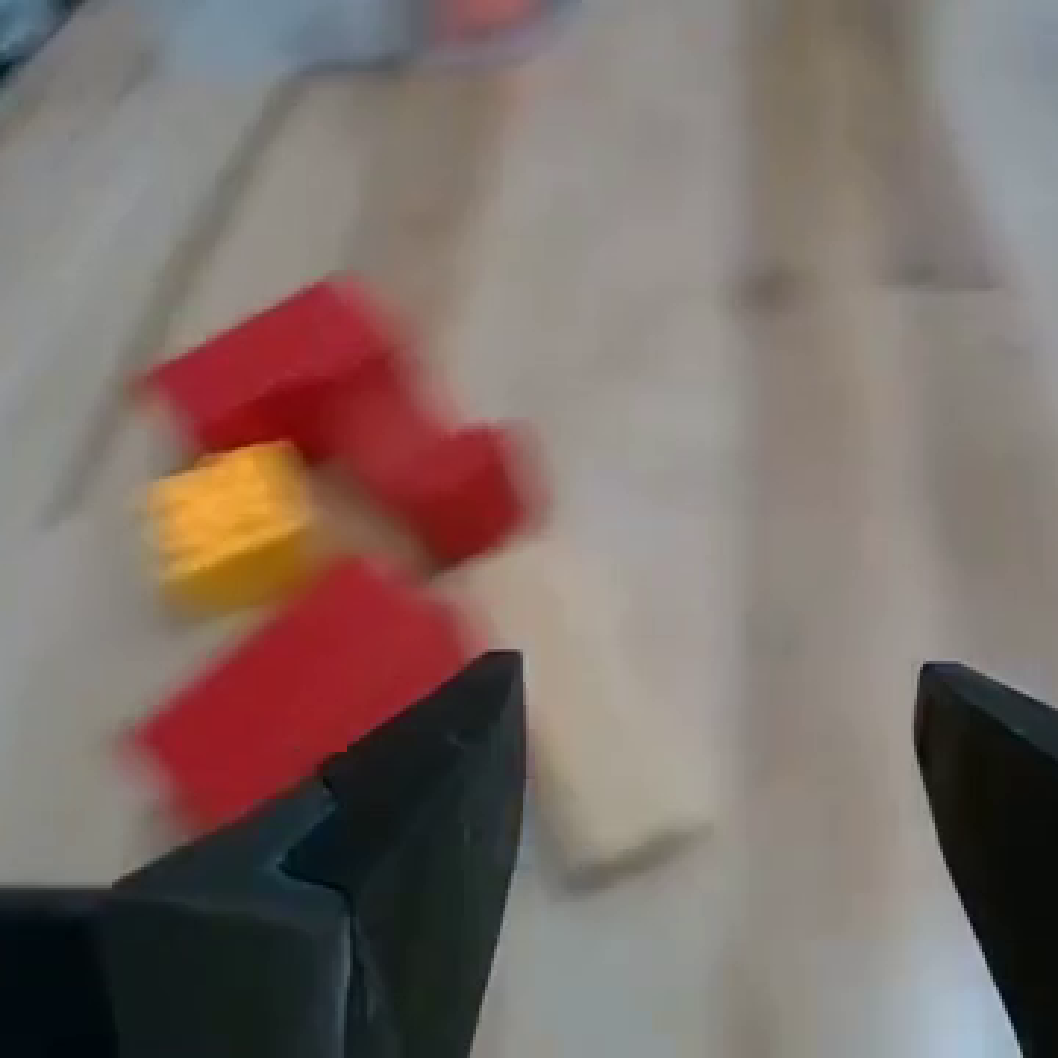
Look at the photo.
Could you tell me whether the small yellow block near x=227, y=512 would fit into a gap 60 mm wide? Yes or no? yes
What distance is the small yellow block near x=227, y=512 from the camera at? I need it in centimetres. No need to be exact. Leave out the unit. 23
